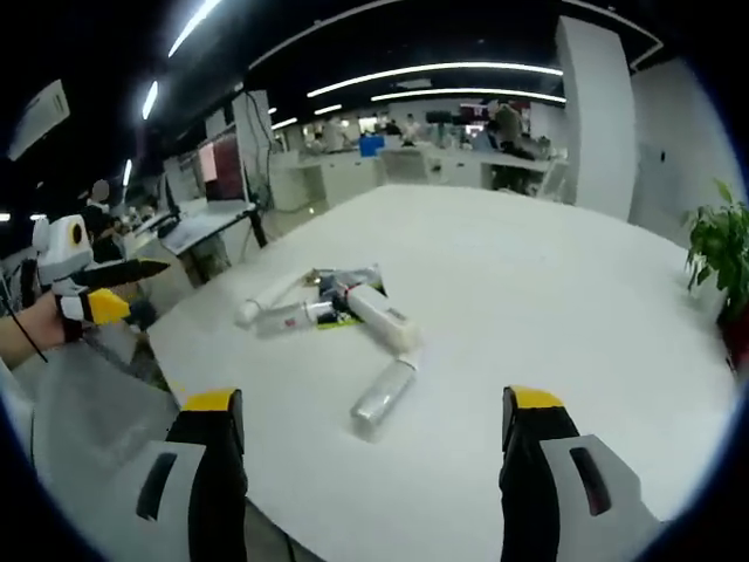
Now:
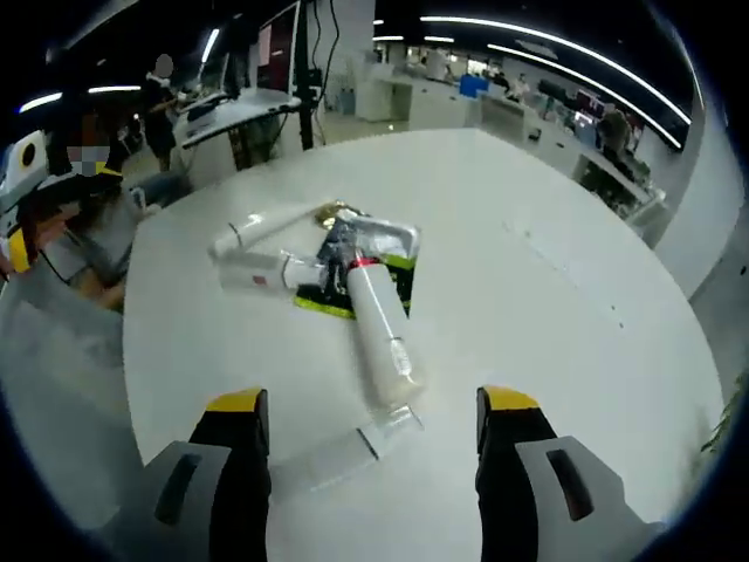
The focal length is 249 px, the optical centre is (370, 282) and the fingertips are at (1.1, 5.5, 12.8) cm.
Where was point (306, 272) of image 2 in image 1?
[320, 306]
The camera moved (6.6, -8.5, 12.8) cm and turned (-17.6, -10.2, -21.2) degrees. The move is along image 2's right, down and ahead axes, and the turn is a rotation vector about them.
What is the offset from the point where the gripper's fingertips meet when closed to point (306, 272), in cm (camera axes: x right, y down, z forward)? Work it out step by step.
Same point in image 1: (320, 306)
Lens distortion: small
Corrected for the turn = (320, 306) rotated by (17.6, 10.2, 21.2) degrees = (373, 219)
Parallax in x = 373 - 306 = 67 px
Pixels from centre = 373 - 370 = 3 px
Depth = (focal length · move right - pixels from centre · move ahead) / parallax = (249 · 6.6 - 3 · 12.8) / 67 = (1643.4 - 38.4) / 67 = 1605 / 67 = 24.0 cm
Right of the camera ≈ -6.4 cm
Down from the camera ≈ -1.0 cm
Offset = (right, down, depth) - fingertips = (-6.4, -1.0, 24.0) - (1.1, 5.5, 12.8) = (-7.5, -6.5, 11.2) cm
Between the fingers? no
